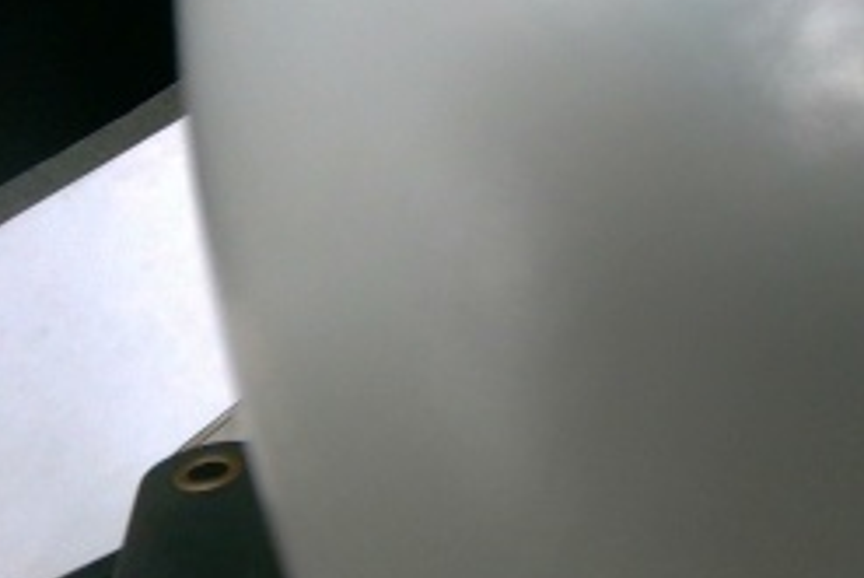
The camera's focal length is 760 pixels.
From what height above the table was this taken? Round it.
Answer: 29 cm
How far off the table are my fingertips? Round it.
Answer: 20 cm
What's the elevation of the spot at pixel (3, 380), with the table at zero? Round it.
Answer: 0 cm
